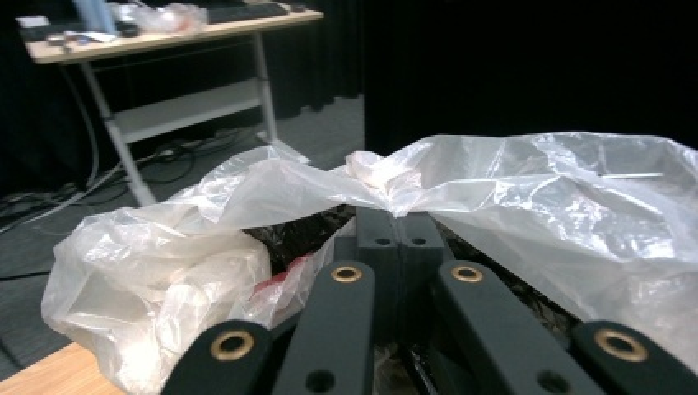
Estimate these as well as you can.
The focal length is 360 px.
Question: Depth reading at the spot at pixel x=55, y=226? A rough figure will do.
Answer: about 1.5 meters

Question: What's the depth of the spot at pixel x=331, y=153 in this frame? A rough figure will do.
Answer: about 2.0 meters

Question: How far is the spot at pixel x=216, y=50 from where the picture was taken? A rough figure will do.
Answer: about 1.8 meters

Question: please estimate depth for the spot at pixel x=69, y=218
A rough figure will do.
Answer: about 1.6 meters

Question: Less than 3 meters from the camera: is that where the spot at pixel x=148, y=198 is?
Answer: yes

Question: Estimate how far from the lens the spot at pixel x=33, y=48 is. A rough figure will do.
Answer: about 1.0 meters

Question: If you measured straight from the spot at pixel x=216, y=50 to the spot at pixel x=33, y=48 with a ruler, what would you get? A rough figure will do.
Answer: about 0.8 meters

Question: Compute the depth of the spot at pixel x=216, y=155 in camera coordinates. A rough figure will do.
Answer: about 2.0 meters

